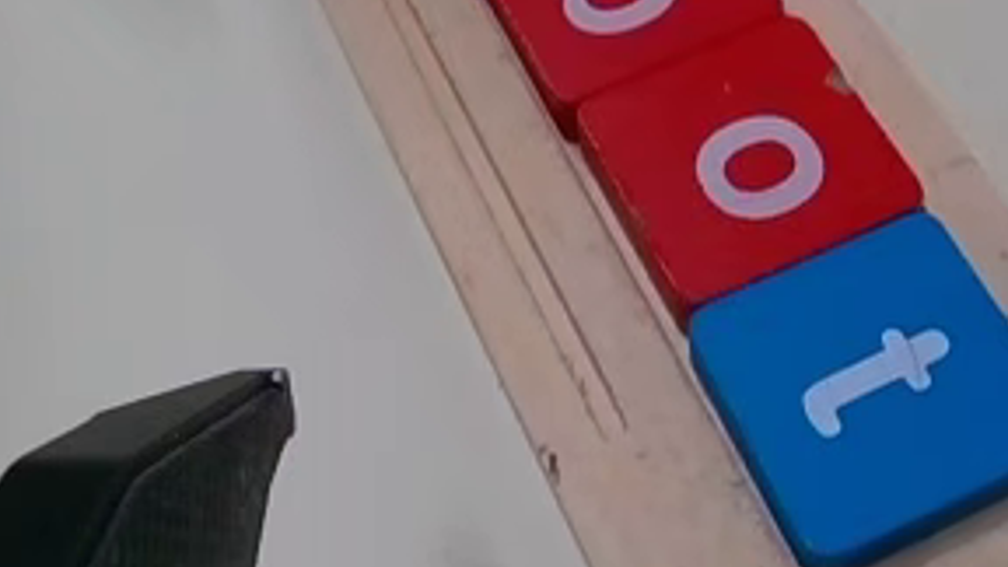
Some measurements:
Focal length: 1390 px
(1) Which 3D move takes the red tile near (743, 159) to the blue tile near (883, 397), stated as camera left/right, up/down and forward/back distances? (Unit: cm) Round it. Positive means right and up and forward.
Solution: +1, -3, -1
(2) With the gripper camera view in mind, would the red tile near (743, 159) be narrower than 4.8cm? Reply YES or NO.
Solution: YES.
